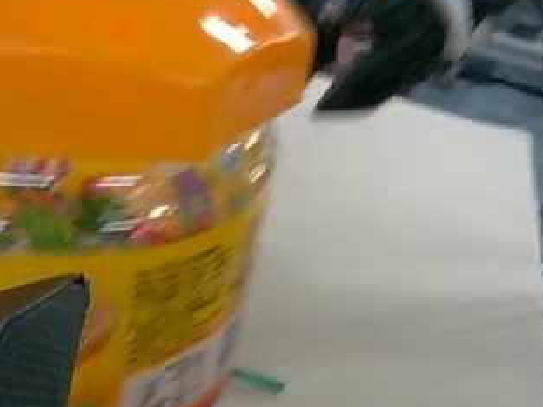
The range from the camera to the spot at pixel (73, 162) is 0.131m.
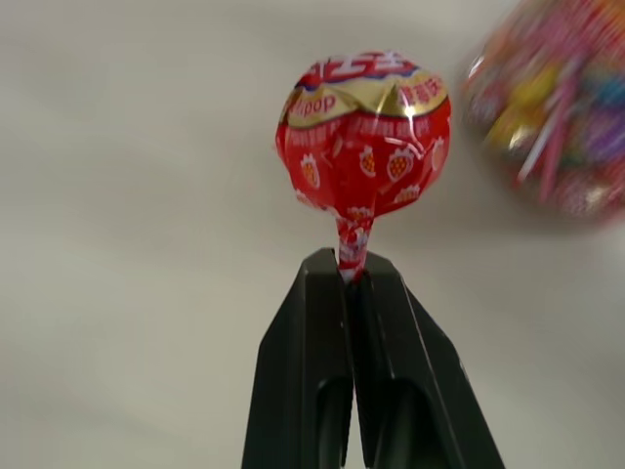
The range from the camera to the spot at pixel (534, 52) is 0.155m.
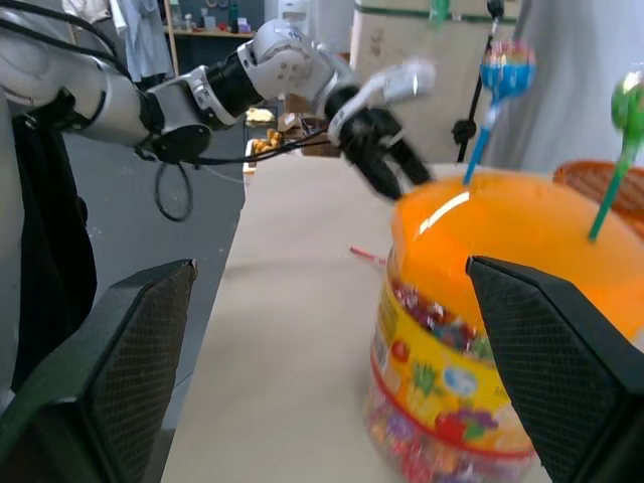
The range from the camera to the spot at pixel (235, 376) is 0.355m.
